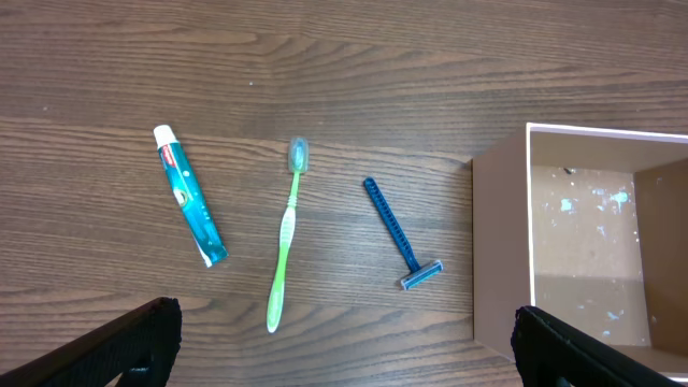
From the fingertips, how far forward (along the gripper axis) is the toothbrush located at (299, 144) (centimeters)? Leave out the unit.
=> 25.4
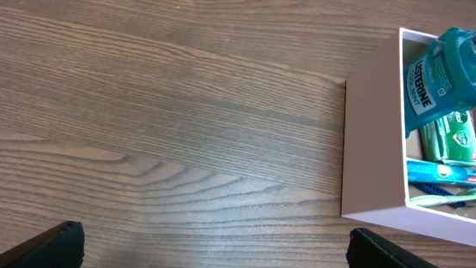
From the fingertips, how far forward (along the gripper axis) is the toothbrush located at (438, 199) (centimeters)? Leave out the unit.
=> 19.2
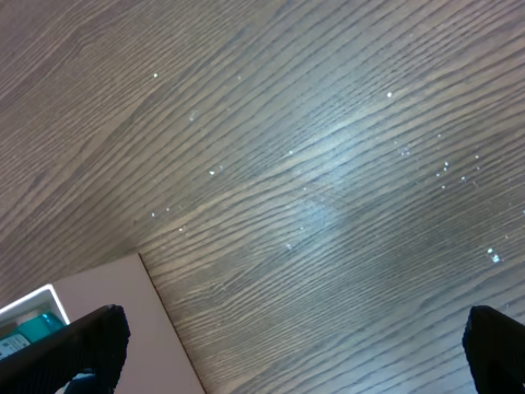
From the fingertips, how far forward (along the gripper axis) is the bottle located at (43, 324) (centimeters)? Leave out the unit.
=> 20.4
